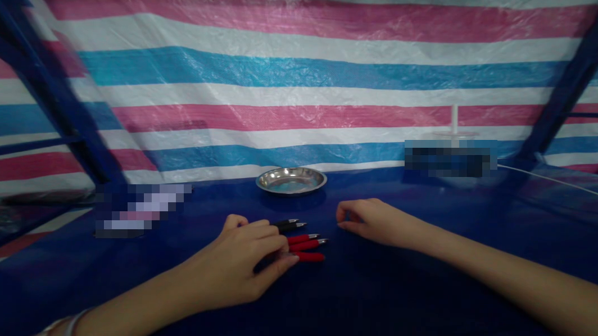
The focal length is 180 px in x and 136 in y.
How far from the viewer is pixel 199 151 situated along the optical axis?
1.521ft

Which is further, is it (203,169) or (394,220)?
(203,169)

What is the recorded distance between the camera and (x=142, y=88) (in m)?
0.379

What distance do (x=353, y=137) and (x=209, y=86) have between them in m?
0.372

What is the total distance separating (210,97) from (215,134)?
0.381 feet

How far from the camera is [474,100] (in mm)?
494

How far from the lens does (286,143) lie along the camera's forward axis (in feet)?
1.495

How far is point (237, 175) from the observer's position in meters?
0.498

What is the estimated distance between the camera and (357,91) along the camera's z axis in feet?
1.439

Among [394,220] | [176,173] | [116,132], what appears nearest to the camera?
[394,220]

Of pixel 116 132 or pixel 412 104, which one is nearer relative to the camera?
pixel 116 132

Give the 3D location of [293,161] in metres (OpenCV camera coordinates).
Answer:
(-0.016, -0.024, 0.480)

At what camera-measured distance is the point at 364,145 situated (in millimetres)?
510

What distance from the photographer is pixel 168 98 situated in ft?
1.290

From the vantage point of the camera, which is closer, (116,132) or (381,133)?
(116,132)

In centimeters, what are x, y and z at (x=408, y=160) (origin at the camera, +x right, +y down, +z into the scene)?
(30.7, -3.0, 51.6)

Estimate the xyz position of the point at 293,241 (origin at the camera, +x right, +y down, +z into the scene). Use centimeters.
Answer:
(-0.7, 12.6, 24.2)

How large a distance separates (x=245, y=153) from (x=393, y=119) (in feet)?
1.340

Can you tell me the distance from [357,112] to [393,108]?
0.321 ft

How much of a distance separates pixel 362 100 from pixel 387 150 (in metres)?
0.206

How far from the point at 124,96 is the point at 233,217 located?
0.449 m

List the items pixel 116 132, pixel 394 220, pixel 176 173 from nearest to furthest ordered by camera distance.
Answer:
pixel 394 220, pixel 116 132, pixel 176 173

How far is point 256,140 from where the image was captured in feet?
1.380
